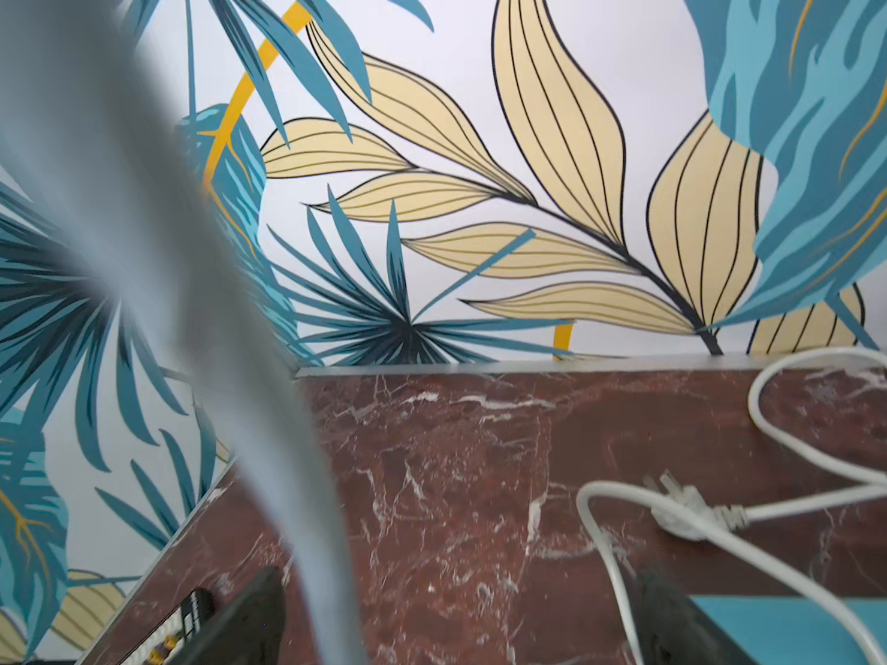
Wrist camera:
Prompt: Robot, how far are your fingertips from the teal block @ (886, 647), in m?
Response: 0.226 m

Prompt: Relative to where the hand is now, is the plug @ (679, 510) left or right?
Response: Right

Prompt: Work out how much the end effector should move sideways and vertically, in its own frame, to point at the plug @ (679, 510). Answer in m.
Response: 0.155 m to the right, then 0.129 m down

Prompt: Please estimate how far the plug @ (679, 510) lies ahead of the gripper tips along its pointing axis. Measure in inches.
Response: 5.7 in

